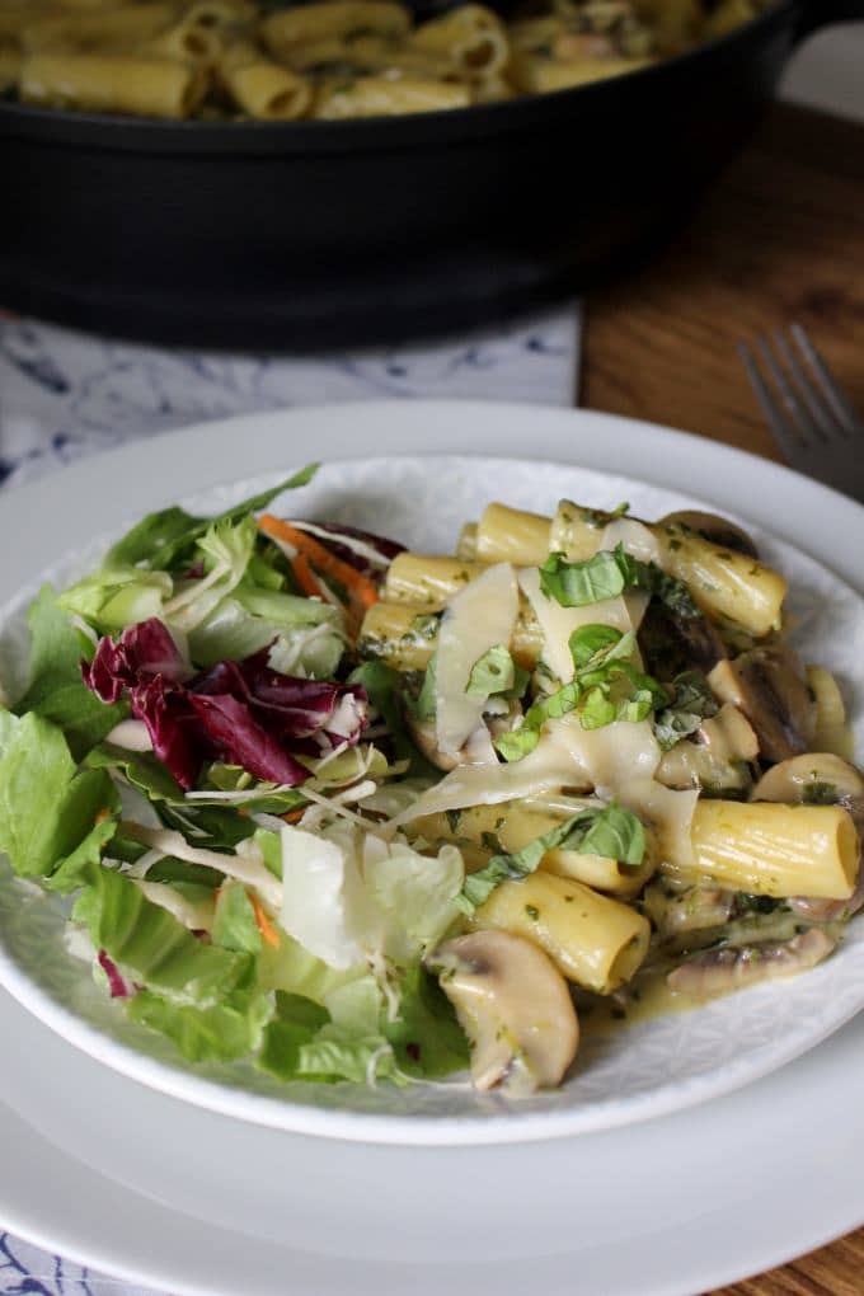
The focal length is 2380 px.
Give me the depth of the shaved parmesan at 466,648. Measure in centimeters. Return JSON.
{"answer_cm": 48.6}
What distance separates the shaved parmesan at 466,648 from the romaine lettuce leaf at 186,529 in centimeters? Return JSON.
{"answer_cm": 8.9}
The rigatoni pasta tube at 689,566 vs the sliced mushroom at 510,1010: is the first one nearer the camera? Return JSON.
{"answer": false}
